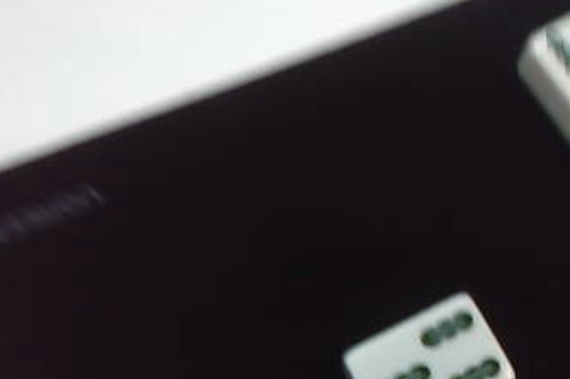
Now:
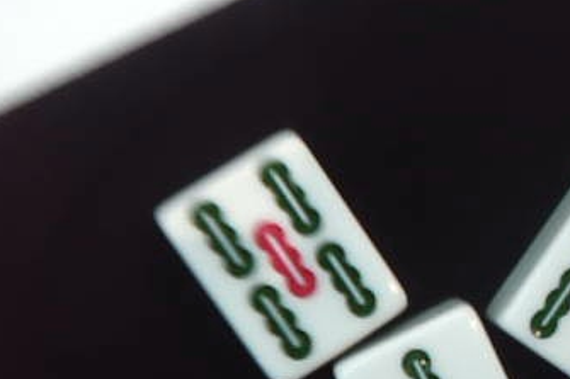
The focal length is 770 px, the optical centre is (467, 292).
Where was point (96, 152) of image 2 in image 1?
[467, 33]
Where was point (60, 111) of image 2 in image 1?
[448, 12]
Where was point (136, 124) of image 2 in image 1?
[489, 21]
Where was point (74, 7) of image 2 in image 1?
out of view
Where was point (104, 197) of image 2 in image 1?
[472, 56]
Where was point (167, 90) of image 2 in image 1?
[506, 5]
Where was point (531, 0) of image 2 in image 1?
out of view
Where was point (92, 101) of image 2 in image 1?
[465, 8]
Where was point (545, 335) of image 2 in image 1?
out of view
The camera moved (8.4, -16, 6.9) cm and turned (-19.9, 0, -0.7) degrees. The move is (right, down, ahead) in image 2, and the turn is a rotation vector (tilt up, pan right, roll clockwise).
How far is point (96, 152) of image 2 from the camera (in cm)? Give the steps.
Same point in image 1: (467, 33)
Lens distortion: small
Corrected for the turn = (467, 33) rotated by (19.9, 0, 0.7) degrees = (473, -320)
Disparity in y = -320 - 152 = -472 px
Pixels from centre = -320 - 292 = -612 px
Depth = (focal length * move down - pixels from centre * move ahead) / disparity = (770 * (-16) - (-612) * 6.9) / (-472) = (-12320 - (-4222.8)) / (-472) = -8097.2 / (-472) = 17.2 cm
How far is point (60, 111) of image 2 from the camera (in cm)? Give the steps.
Same point in image 1: (448, 12)
Lens distortion: small
Corrected for the turn = (448, 12) rotated by (19.9, 0, 0.7) degrees = (450, -352)
Disparity in y = -352 - 111 = -463 px
Pixels from centre = -352 - 292 = -644 px
Depth = (focal length * move down - pixels from centre * move ahead) / disparity = (770 * (-16) - (-644) * 6.9) / (-463) = (-12320 - (-4443.6)) / (-463) = -7876.4 / (-463) = 17.0 cm
